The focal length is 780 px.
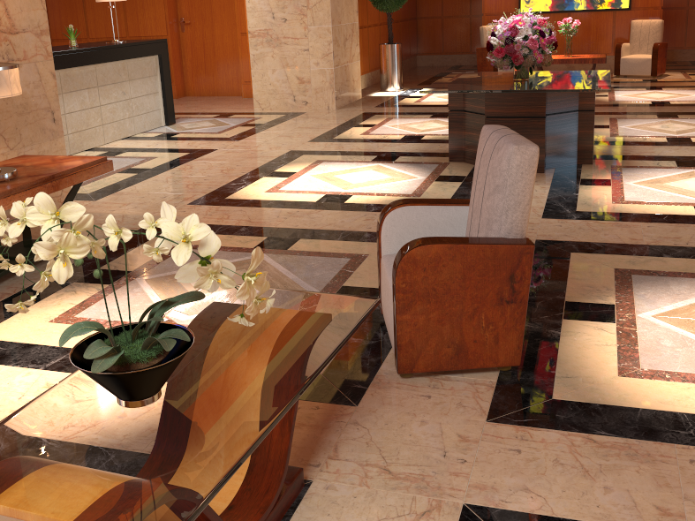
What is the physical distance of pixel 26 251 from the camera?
16.1ft

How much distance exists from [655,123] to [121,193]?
238 inches

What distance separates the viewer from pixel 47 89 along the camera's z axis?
5907mm

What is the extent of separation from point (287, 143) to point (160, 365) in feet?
22.7

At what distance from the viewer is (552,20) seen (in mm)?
14358

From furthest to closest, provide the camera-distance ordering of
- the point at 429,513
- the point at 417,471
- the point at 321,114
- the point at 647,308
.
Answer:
the point at 321,114 → the point at 647,308 → the point at 417,471 → the point at 429,513

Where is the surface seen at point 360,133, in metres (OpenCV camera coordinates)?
(0.16, -1.50, 9.20)

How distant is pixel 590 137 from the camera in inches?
274

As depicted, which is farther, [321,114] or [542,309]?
[321,114]

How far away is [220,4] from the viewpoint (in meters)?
13.0

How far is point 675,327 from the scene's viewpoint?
12.1ft

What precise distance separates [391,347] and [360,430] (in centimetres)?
72

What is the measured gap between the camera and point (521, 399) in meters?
3.11

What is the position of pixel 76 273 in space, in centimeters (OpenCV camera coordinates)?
(-166, 8, 482)

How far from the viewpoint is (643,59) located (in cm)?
1319

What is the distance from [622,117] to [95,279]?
710cm

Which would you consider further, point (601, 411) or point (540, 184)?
point (540, 184)

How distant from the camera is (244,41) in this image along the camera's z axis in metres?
12.8

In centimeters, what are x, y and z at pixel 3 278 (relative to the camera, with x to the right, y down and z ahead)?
(-209, 11, 479)

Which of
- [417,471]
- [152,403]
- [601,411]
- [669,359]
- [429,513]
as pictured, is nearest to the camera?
[152,403]

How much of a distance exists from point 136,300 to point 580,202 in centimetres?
333

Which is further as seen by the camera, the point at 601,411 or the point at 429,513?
the point at 601,411

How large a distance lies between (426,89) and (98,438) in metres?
5.34
